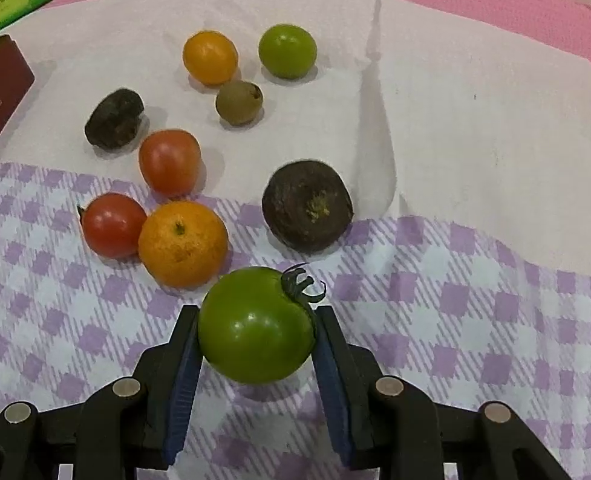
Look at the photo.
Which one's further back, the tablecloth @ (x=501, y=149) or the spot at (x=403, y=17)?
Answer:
spot at (x=403, y=17)
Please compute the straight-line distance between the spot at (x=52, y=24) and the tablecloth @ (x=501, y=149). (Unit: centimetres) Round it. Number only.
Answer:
44
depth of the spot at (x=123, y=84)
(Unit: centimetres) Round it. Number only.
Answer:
23
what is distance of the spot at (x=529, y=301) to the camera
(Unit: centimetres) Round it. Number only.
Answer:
15
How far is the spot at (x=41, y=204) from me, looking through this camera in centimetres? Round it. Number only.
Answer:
18
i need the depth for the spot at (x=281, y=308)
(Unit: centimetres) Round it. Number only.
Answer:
10
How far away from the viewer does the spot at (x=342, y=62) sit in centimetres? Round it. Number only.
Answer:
23
